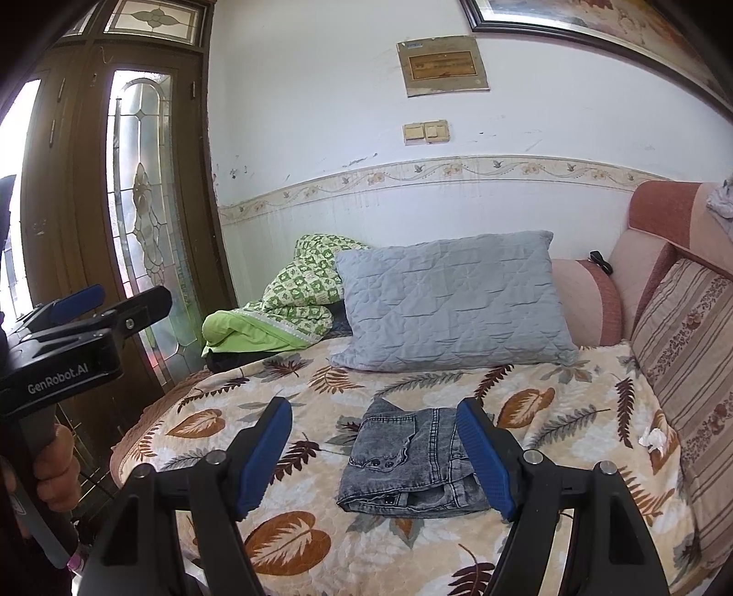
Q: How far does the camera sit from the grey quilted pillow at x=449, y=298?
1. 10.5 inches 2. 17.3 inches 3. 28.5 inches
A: 3.
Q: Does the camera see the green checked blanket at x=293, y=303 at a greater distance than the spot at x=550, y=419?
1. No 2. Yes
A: 2.
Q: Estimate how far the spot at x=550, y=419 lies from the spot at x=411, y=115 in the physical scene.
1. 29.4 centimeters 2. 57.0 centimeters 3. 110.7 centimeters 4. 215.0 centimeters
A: 3.
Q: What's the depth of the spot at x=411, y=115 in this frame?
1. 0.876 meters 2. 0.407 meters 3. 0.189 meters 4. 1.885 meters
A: 1.
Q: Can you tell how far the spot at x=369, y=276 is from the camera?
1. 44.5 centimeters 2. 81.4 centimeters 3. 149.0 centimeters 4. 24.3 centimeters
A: 2.
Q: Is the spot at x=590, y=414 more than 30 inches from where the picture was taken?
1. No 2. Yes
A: 1.
